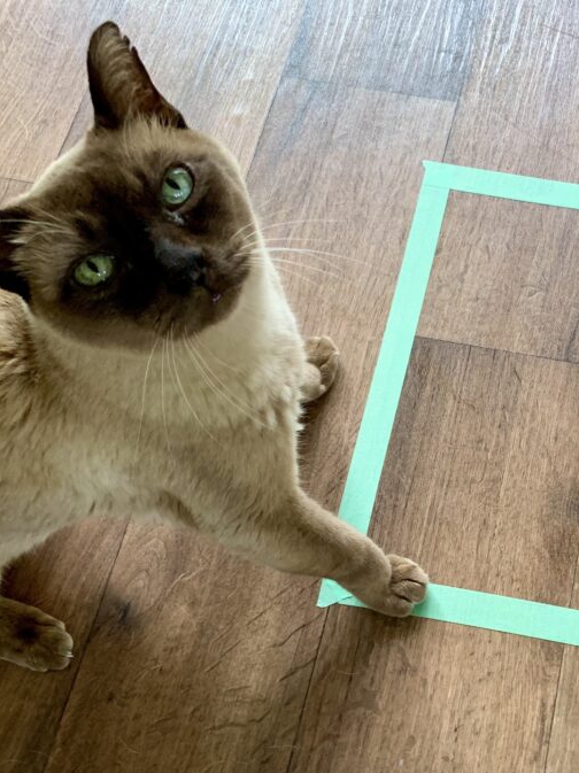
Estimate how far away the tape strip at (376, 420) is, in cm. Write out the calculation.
Endpoints: (432, 187), (336, 603)
Real size ~ 26.0 cm
Apparent size = sqrt((432 - 336)**2 + (603 - 187)**2) = 427 px
Focal length ~ 1510 px
Distance = focal length * real size / apparent size = 1510 * 26.0 / 427 = 91.9 cm
